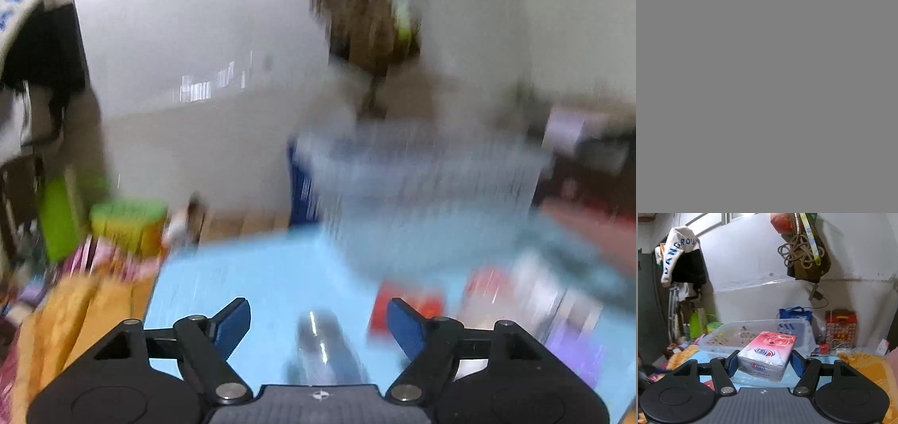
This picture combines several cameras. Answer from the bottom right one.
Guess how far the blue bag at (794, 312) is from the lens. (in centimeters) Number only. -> 96.7
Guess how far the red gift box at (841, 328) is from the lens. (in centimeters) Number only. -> 88.1
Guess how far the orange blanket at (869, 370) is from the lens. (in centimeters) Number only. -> 46.5
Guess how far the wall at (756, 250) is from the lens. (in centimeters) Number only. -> 96.4
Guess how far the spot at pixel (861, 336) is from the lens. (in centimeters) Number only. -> 88.8
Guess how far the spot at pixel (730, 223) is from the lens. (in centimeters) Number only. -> 93.6
